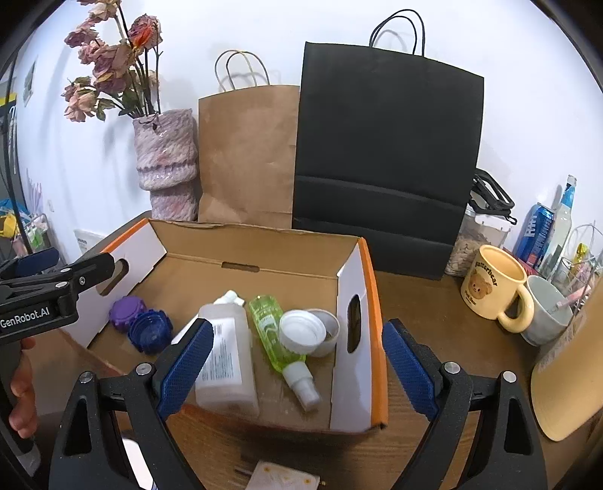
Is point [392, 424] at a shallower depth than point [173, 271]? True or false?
true
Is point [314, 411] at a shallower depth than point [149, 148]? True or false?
true
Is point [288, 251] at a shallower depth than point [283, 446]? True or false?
false
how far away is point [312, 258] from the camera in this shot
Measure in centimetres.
approximately 30.6 centimetres
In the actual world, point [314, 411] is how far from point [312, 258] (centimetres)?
approximately 19.1 centimetres
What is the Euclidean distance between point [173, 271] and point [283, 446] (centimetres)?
approximately 27.9 centimetres
